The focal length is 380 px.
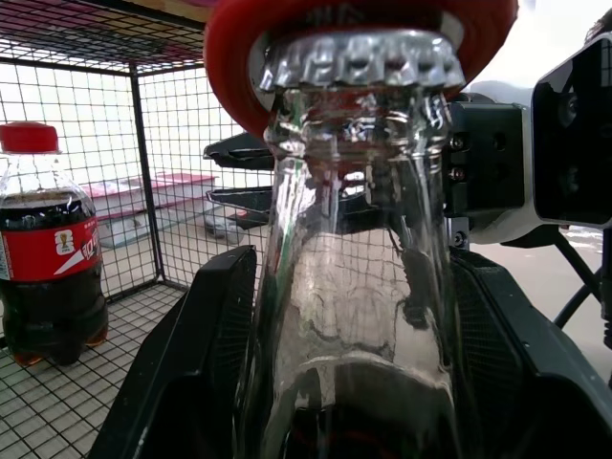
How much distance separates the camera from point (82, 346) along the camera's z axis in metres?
0.259

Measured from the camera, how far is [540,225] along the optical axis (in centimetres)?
14.2

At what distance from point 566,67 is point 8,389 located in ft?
1.062

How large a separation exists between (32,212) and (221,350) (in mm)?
213

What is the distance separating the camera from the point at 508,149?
0.122m

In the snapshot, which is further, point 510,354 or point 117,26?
point 117,26

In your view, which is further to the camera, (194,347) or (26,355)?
(26,355)

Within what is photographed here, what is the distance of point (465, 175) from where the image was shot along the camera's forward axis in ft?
0.395

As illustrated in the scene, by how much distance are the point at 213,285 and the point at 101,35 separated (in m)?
0.230

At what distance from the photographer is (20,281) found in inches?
8.75

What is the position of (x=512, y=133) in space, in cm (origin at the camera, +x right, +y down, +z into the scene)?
(6.7, -3.1, 12.2)

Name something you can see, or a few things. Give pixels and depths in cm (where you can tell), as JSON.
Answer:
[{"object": "crimped metal cap", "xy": [359, 62]}, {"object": "red-capped cola bottle", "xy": [48, 249], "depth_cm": 22.2}]

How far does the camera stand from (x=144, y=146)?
1.192 feet

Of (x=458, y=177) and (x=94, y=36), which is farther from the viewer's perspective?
(x=94, y=36)

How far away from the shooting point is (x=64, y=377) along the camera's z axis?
24.4 centimetres

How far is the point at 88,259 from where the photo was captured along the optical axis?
246 millimetres

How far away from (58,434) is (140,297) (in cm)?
16.5

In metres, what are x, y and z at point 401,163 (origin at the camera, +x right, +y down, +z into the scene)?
(0.017, -0.012, 0.069)
